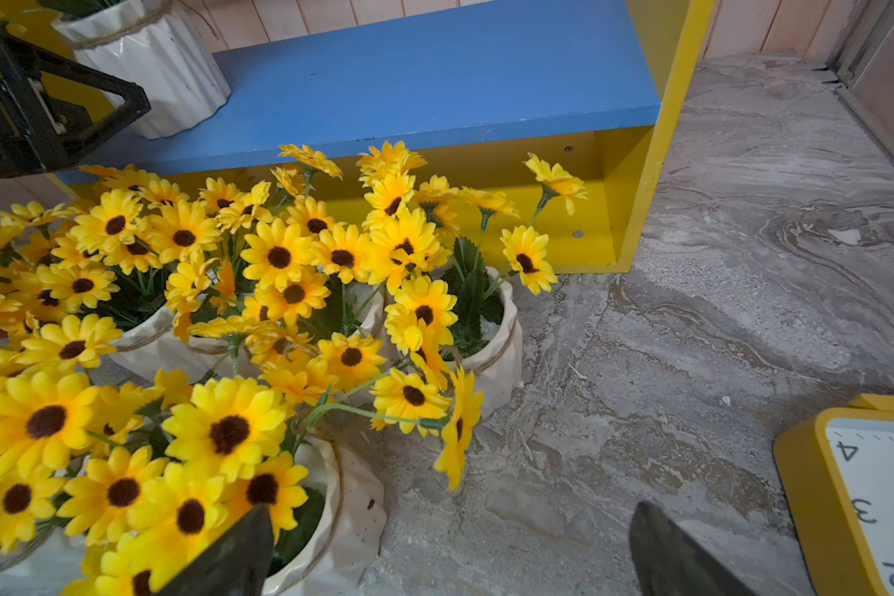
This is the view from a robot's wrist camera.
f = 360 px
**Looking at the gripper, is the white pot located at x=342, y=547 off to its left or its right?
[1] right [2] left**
2

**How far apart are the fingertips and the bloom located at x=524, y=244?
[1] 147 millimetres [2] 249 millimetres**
1

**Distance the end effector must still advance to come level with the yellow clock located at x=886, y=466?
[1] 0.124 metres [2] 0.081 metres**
2

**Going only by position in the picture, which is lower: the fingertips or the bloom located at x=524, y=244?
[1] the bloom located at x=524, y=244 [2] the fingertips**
2

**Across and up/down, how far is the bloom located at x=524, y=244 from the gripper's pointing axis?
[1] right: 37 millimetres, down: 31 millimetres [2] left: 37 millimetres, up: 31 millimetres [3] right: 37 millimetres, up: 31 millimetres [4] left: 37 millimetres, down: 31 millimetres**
3

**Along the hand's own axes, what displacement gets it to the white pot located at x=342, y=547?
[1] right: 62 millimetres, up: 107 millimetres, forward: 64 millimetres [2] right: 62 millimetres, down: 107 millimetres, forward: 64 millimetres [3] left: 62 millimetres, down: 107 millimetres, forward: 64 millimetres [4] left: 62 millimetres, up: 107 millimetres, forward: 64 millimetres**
3

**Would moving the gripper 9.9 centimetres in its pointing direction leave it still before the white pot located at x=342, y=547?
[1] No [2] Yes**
1

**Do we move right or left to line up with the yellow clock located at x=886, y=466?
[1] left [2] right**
2

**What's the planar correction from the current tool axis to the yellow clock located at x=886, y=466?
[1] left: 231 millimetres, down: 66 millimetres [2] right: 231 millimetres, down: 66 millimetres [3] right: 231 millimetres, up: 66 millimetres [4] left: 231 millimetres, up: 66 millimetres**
2

